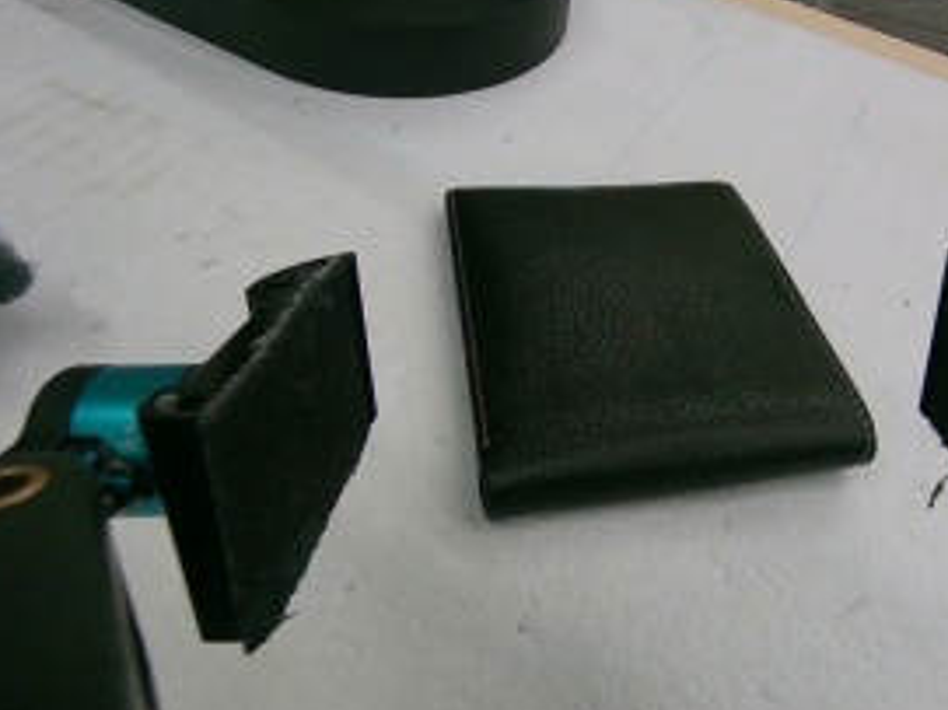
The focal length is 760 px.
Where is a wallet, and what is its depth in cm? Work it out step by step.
Location: (652, 341)
Edges: (467, 354), (802, 304)
Span in the image = sqrt((802 - 467)**2 + (354 - 304)**2) = 339 px
Actual span ~ 9.5 cm
Distance = focal length * actual span / span in the image = 760 * 9.5 / 339 = 21.3 cm
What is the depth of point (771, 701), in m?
0.157
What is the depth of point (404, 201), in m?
0.246
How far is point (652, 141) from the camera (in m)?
0.287
